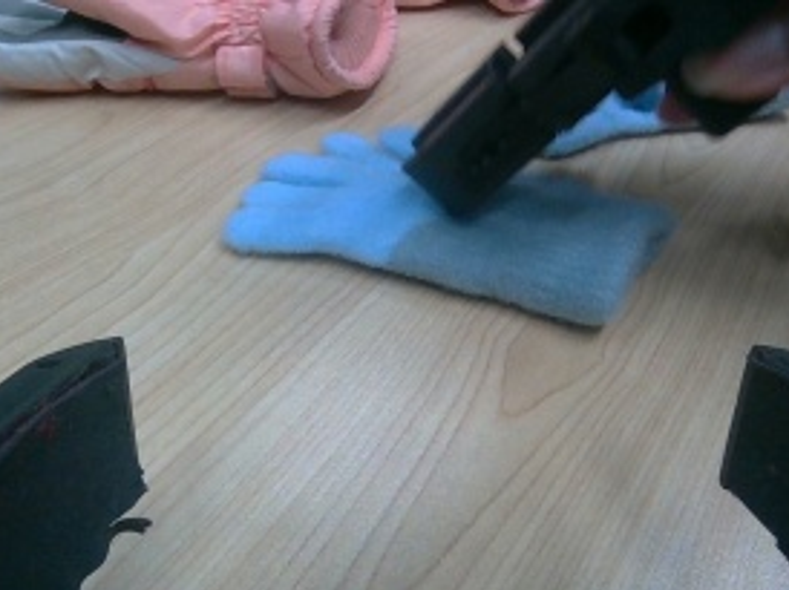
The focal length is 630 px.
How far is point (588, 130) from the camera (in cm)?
24.4
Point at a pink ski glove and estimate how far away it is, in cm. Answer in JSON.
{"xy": [254, 50], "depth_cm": 25.8}
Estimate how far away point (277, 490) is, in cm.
14.1
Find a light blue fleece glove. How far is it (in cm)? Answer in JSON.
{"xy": [560, 243], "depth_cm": 18.2}
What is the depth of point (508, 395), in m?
0.159
